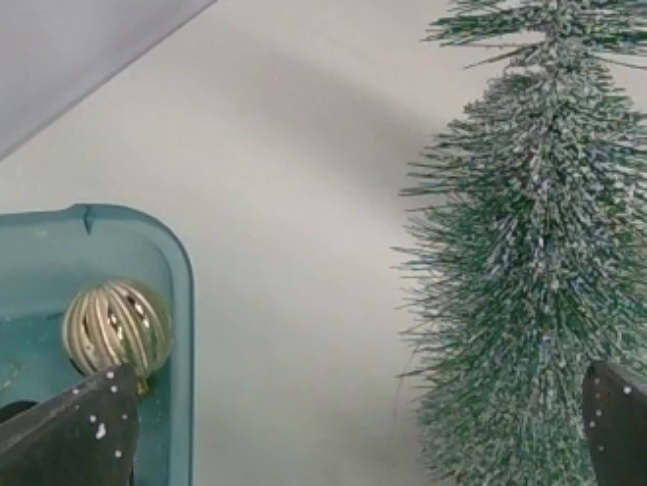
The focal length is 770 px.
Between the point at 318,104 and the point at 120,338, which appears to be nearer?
the point at 120,338

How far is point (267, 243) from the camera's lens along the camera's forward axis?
0.63 metres

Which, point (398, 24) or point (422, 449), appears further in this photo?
point (398, 24)

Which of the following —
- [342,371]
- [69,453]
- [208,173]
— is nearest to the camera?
[69,453]

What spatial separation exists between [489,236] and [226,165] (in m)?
0.44

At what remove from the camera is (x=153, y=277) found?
540mm

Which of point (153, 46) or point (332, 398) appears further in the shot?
point (153, 46)

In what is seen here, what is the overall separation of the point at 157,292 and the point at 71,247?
0.08m

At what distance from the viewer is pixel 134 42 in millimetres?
797

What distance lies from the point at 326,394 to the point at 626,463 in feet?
1.42

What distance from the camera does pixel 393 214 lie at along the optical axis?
25.31 inches

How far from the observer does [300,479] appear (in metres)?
0.51

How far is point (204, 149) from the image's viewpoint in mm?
702

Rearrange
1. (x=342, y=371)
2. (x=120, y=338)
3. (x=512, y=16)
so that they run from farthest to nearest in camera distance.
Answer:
(x=342, y=371)
(x=120, y=338)
(x=512, y=16)

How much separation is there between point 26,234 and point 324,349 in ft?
0.75

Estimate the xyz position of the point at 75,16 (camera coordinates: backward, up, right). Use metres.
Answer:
(-0.726, 0.206, -0.226)

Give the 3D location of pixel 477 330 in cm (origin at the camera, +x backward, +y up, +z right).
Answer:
(-31.4, -3.6, 6.4)

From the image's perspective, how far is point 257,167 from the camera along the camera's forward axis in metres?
0.69

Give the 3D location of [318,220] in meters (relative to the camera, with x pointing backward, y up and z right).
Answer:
(-0.644, 0.018, -0.003)

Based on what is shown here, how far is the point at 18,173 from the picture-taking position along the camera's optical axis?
2.290 feet

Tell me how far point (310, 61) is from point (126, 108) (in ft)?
0.60

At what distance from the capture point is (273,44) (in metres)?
0.79

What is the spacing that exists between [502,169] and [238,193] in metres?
0.43
